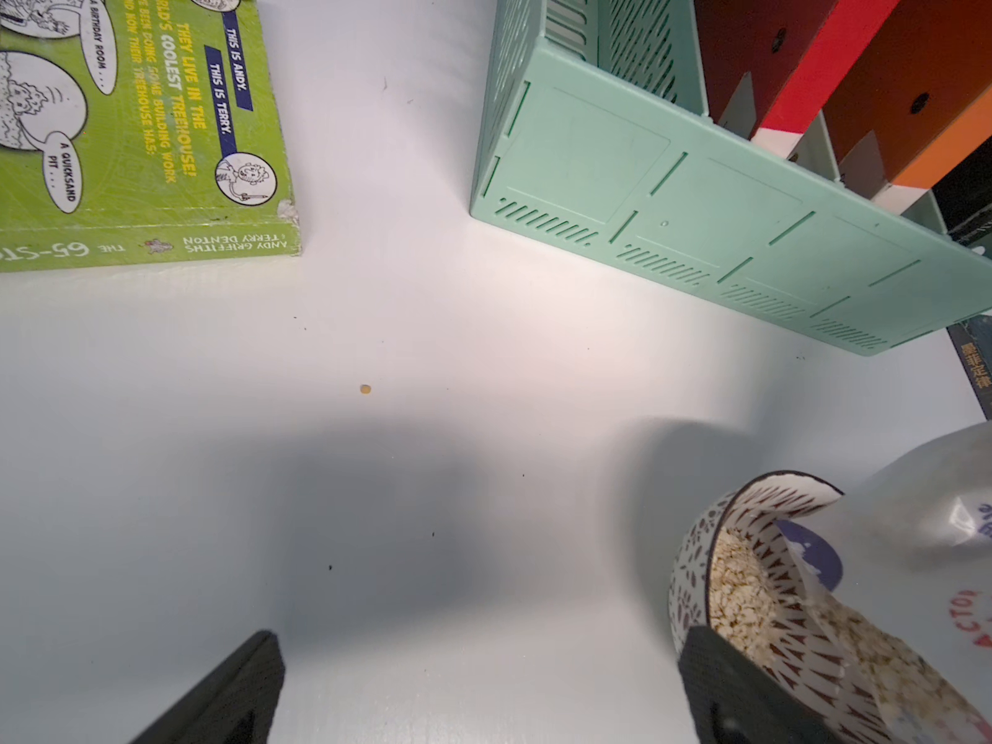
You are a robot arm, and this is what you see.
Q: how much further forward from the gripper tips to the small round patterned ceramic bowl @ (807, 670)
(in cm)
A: Estimated 5.0 cm.
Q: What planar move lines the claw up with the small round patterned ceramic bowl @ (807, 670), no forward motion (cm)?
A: Go 14.3 cm right and 9.4 cm down.
